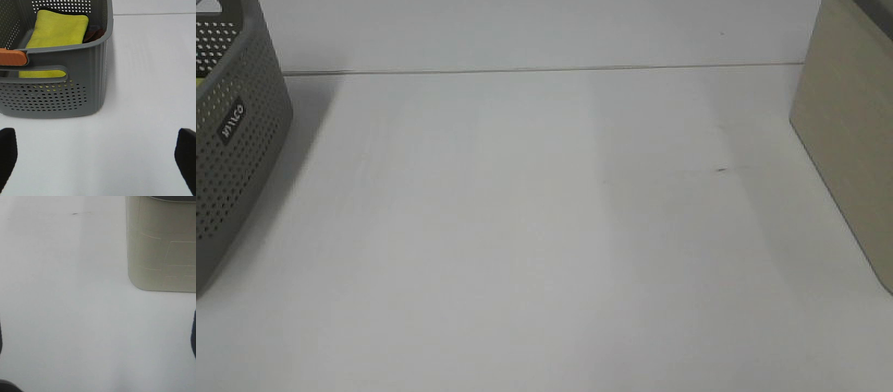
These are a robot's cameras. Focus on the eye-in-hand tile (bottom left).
Counting only the direction the gripper points, the beige basket at [190, 246] is ahead of the jaw tips by 20.2 cm.
Lining my fingers up with the beige basket at [190, 246] takes a sideways move of 12.5 cm to the right.
